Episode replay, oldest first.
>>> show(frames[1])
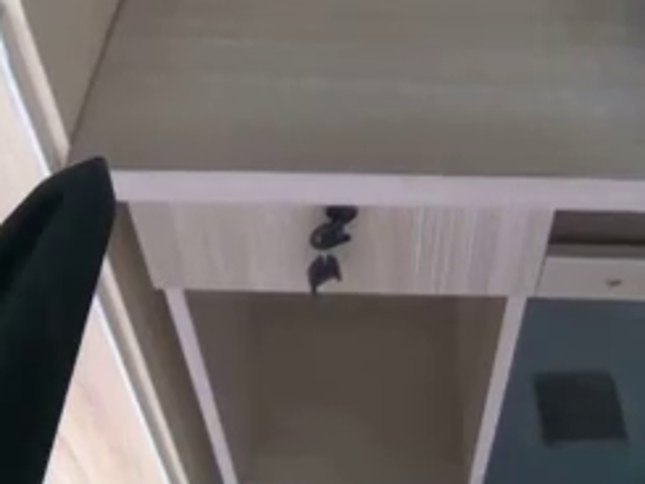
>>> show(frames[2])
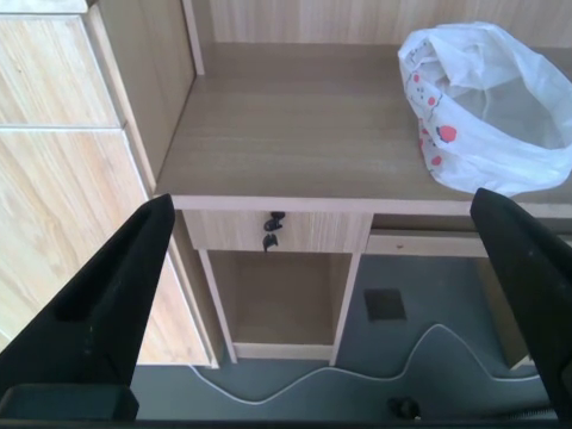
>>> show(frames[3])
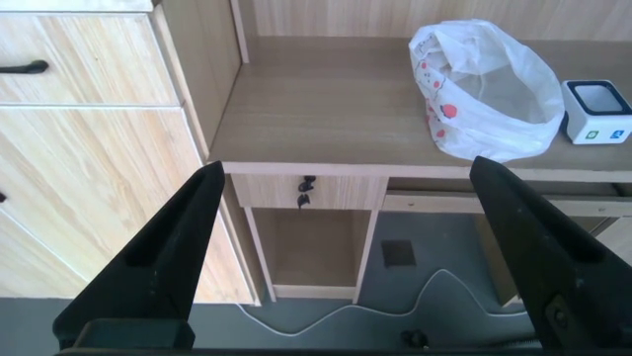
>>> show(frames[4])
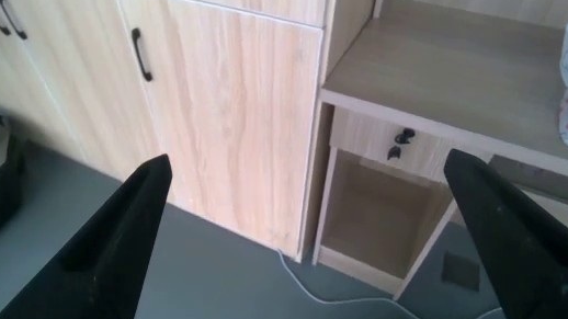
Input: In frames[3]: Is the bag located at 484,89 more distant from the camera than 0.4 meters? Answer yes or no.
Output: yes
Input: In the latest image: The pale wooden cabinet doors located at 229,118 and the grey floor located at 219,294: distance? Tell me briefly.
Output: Approximately 0.575 meters.
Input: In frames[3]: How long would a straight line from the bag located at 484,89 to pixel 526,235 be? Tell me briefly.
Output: About 0.694 meters.
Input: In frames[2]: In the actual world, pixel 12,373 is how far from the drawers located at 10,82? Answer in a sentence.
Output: It's about 0.469 meters.
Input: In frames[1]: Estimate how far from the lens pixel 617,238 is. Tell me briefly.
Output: Looks like 0.623 meters.
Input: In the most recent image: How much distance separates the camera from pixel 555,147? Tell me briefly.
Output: Roughly 0.592 meters from the viewpoint.
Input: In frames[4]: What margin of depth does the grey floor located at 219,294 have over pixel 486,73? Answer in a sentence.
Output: The grey floor located at 219,294 is 0.355 meters farther back.
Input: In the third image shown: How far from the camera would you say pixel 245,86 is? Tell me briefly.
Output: 0.690 meters from the camera.
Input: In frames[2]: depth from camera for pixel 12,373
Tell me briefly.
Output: Approximately 0.069 meters.
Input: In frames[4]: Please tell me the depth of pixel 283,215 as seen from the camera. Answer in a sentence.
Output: I'd say 0.977 meters.
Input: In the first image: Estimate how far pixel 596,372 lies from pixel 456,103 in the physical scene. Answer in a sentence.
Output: It's about 0.716 meters.
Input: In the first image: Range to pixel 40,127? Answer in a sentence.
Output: It's about 0.533 meters away.
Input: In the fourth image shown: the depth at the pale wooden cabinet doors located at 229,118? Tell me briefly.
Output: Roughly 0.816 meters.
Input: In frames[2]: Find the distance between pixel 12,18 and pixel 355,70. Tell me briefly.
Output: Roughly 0.564 meters.
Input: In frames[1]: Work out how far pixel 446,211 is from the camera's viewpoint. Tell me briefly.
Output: About 0.583 meters.
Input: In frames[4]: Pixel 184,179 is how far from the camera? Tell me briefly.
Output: Approximately 1.056 meters.
